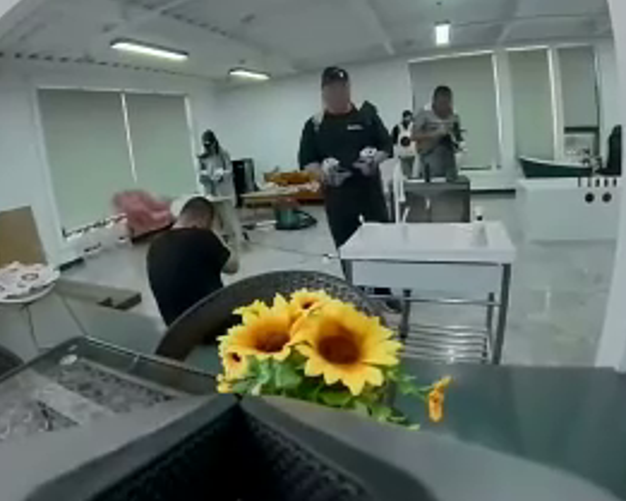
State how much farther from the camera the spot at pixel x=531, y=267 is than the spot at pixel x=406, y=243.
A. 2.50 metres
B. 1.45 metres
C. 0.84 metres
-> B
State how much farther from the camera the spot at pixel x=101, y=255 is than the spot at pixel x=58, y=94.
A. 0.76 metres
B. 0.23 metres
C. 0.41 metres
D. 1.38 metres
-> A
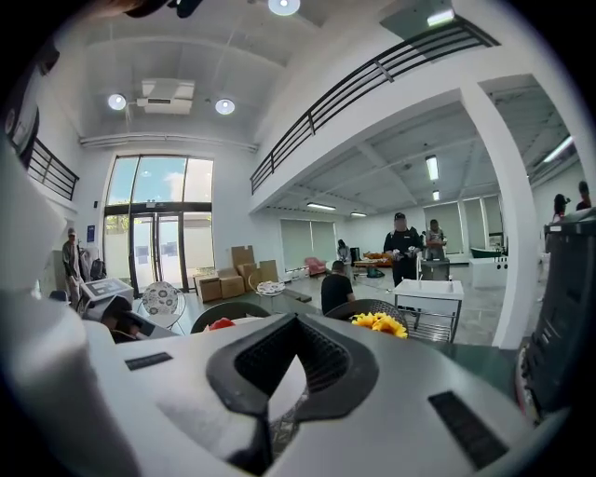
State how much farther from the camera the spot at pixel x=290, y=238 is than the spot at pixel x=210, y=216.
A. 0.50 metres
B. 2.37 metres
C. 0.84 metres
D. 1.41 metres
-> D
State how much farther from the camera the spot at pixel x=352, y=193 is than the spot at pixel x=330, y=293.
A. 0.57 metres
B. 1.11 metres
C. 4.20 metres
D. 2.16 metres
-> D
